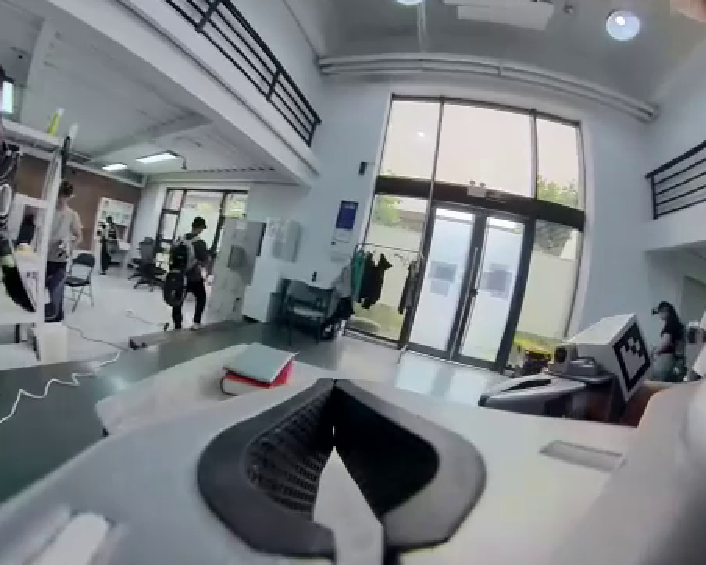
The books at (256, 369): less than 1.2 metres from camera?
Yes
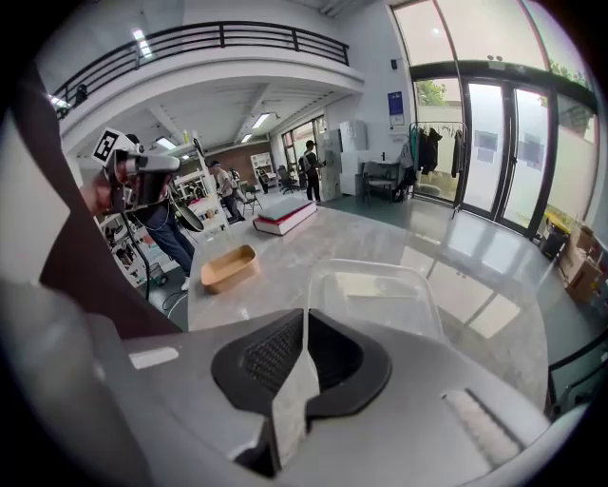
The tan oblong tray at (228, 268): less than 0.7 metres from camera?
Yes
